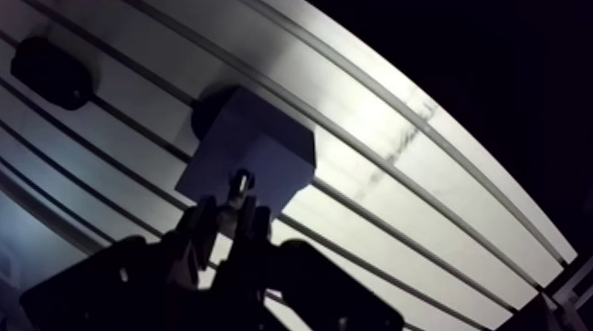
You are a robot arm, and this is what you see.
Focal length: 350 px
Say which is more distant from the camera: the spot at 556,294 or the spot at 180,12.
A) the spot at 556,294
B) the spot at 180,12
A)
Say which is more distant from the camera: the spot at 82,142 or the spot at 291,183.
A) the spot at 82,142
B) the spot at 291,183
A)
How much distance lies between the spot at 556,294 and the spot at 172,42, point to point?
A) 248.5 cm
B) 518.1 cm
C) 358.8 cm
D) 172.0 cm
A)
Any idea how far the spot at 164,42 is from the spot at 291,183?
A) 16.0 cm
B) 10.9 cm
A)
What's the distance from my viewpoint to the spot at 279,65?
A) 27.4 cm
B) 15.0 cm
A)
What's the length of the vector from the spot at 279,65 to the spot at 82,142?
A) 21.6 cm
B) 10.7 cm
A)
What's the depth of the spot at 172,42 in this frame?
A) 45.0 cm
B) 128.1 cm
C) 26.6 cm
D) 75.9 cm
C)
